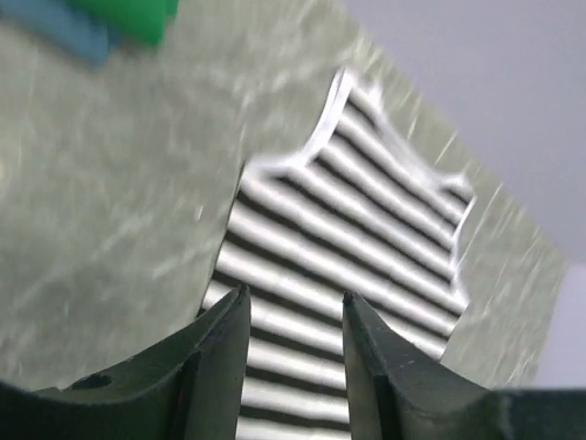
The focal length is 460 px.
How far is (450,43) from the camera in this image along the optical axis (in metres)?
0.494

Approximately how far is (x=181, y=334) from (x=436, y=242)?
1.881 ft

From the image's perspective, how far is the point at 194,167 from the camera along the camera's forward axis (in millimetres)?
408

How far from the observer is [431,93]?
584 mm

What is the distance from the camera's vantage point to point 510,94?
20.82 inches

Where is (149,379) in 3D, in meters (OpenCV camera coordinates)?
(-0.024, 0.027, 0.075)

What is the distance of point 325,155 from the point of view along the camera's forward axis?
0.497 meters

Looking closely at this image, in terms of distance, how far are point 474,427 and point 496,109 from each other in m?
0.600

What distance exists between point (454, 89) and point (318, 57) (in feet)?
0.612

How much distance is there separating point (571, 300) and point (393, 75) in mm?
655

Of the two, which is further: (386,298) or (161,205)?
(386,298)

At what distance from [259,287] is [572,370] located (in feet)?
2.379

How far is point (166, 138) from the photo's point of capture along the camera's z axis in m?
0.392

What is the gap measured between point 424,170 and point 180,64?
1.131ft

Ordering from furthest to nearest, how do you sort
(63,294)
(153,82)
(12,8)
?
(153,82)
(63,294)
(12,8)

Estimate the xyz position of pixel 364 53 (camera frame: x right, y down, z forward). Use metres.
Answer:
(0.081, -0.189, 0.526)

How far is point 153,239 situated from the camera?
38.9 cm

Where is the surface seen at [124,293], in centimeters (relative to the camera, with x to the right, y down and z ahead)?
(-13.7, 6.0, 37.6)

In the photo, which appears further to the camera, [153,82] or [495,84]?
[495,84]

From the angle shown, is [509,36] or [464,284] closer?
[509,36]

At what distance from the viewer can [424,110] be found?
0.597 meters

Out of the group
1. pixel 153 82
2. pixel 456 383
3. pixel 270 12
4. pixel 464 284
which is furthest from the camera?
pixel 464 284

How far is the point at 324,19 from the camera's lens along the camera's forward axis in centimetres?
48.8
